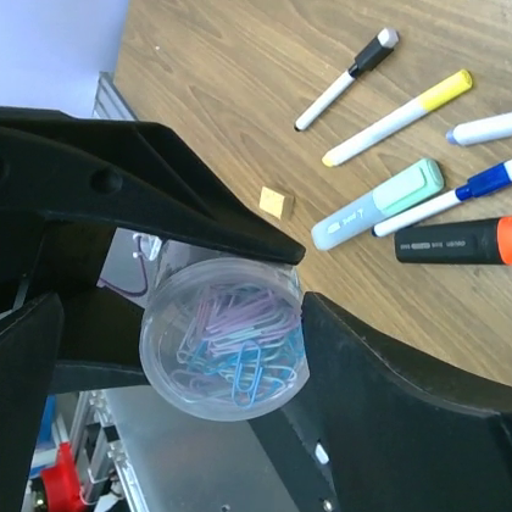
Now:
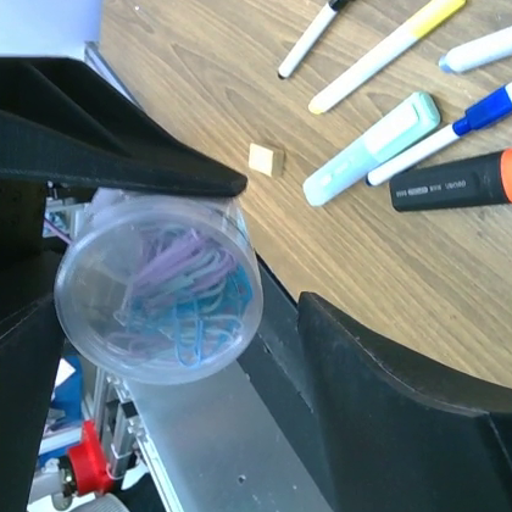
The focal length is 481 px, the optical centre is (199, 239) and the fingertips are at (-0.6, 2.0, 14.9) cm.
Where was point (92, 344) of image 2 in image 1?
[161, 378]
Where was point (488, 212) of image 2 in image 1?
[482, 270]
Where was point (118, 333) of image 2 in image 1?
[182, 370]
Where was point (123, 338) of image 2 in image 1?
[186, 375]
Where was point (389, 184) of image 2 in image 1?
[394, 237]
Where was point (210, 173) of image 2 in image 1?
[279, 242]
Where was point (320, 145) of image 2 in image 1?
[329, 195]
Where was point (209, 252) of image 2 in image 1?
[278, 311]
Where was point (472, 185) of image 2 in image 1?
[471, 246]
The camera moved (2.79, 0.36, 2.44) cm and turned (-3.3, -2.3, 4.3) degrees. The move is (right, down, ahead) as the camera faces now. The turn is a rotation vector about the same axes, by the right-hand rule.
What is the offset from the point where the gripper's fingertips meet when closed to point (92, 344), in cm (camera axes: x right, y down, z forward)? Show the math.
Same point in image 1: (161, 378)
Lens distortion: small
Without the rotation = (161, 378) rotated by (3.3, 2.3, -4.3) degrees = (190, 350)
Shift in x = 190 - 92 = 98 px
Pixels from centre = 190 - 199 = -9 px
Depth = (focal length * move right - pixels from centre * move ahead) / shift = (481 * 2.79 - (-9) * 2.44) / 98 = (1341.99 - (-21.96)) / 98 = 1363.95 / 98 = 13.9 cm
Right of the camera = (x - centre x) * depth / focal length = (92 - 199) * 13.9 / 481 = -3.1 cm
Down from the camera = (y - centre y) * depth / focal length = (344 - 239) * 13.9 / 481 = 3.0 cm
Offset = (right, down, depth) - fingertips = (-3.1, 3.0, 13.9) - (-0.6, 2.0, 14.9) = (-2.5, 1.0, -1.0) cm
Between the fingers? maybe
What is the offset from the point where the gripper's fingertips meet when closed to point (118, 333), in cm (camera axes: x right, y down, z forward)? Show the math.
Same point in image 1: (182, 370)
Lens distortion: small
Without the rotation = (182, 370) rotated by (3.3, 2.3, -4.3) degrees = (210, 341)
Shift in x = 210 - 118 = 92 px
Pixels from centre = 210 - 199 = 11 px
Depth = (focal length * move right - pixels from centre * move ahead) / shift = (481 * 2.79 - 11 * 2.44) / 92 = (1341.99 - 26.84) / 92 = 1315.15 / 92 = 14.3 cm
Right of the camera = (x - centre x) * depth / focal length = (118 - 199) * 14.3 / 481 = -2.4 cm
Down from the camera = (y - centre y) * depth / focal length = (333 - 239) * 14.3 / 481 = 2.8 cm
Offset = (right, down, depth) - fingertips = (-2.4, 2.8, 14.3) - (-0.6, 2.0, 14.9) = (-1.8, 0.8, -0.6) cm
Between the fingers? yes
